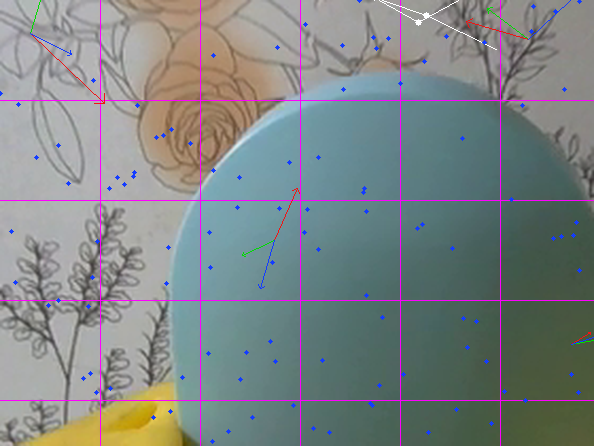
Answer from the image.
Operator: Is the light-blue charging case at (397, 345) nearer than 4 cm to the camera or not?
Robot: No.
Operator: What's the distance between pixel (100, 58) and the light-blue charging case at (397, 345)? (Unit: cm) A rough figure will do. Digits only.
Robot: 12
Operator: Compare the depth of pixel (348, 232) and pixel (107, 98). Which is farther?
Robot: pixel (107, 98)
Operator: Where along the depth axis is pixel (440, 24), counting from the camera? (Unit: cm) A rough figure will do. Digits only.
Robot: 16
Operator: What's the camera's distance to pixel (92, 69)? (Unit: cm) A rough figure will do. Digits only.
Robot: 18
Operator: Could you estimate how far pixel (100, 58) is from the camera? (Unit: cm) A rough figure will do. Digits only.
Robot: 17
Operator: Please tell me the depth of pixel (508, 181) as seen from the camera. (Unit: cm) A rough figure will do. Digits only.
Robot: 7
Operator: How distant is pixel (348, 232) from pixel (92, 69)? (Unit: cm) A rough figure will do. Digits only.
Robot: 12
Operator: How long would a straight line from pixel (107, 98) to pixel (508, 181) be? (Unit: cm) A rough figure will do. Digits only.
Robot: 12
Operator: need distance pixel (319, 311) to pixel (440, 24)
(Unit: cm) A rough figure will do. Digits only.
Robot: 11
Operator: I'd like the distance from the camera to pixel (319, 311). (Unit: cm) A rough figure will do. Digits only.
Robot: 7
